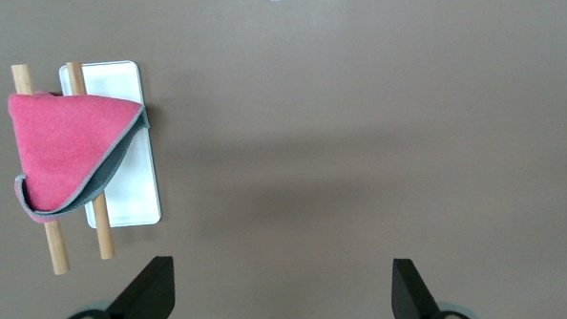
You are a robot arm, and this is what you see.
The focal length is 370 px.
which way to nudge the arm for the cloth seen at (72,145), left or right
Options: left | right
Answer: left
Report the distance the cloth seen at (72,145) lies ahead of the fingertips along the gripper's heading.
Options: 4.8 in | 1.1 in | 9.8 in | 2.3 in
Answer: 9.8 in
